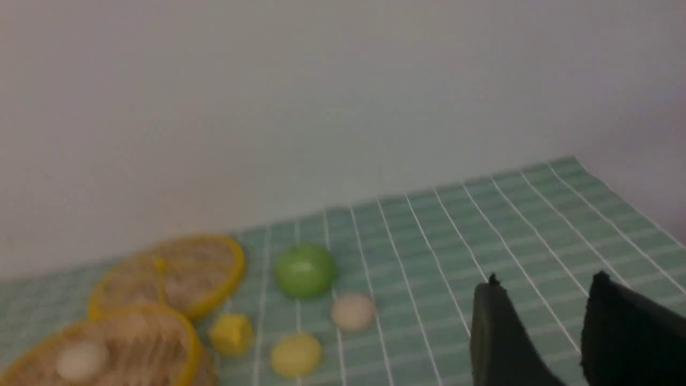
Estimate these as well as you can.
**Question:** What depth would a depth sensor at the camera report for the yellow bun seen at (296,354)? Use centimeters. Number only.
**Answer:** 53.6

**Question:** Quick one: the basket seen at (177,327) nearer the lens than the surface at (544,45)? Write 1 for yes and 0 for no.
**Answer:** 1

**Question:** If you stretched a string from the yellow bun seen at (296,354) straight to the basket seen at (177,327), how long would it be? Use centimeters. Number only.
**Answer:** 15.2

